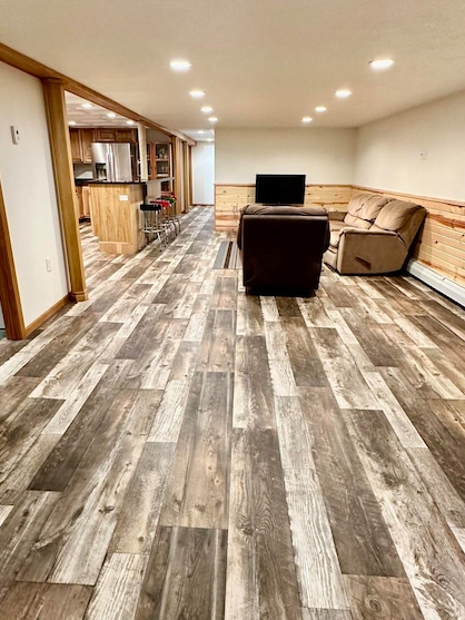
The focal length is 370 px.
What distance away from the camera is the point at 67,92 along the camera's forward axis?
13.2 ft

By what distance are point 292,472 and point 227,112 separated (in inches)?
213

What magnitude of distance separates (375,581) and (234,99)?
478cm

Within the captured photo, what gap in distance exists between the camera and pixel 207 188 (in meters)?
13.2

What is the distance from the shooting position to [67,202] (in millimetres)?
3604

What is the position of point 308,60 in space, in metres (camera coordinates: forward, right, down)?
(2.87, 0.59, -1.95)

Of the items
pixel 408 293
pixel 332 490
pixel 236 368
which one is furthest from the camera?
pixel 408 293

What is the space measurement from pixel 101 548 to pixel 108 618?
0.81ft

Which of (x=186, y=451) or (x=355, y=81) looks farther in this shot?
(x=355, y=81)

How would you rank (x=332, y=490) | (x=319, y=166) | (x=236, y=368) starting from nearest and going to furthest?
(x=332, y=490)
(x=236, y=368)
(x=319, y=166)

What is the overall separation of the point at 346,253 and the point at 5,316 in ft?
13.0

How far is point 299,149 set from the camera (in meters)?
7.52

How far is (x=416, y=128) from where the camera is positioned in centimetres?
493

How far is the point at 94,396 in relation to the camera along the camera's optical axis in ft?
7.37

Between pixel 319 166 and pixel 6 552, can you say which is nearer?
pixel 6 552

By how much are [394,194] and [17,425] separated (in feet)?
18.5

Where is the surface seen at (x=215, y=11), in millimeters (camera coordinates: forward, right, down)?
(1937, -96, -1590)

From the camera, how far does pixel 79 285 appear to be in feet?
12.8

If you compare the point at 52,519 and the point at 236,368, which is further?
the point at 236,368

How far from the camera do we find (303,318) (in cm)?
350

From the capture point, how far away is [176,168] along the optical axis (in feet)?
33.9

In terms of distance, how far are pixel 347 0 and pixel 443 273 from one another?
334cm

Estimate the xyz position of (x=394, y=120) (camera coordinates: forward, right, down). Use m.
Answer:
(5.59, 2.41, -2.84)
